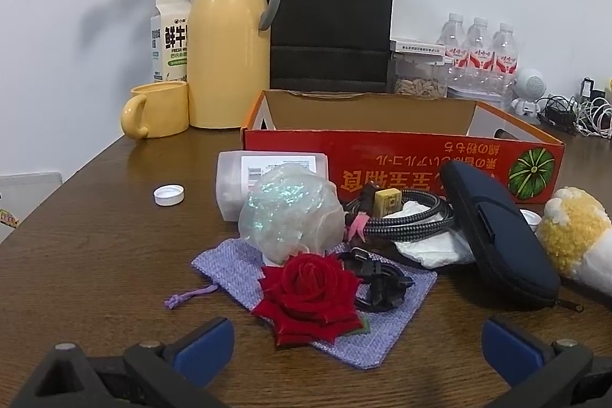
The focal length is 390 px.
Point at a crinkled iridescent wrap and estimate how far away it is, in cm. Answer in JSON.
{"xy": [287, 215], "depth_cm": 22.3}
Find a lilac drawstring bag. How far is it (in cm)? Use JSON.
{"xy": [392, 314], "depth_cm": 22.8}
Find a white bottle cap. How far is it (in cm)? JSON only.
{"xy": [169, 195], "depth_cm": 34.0}
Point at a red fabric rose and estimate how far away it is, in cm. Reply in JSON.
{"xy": [311, 293], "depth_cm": 19.7}
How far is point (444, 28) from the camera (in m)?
0.778
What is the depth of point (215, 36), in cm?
50.9
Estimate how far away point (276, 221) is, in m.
0.225
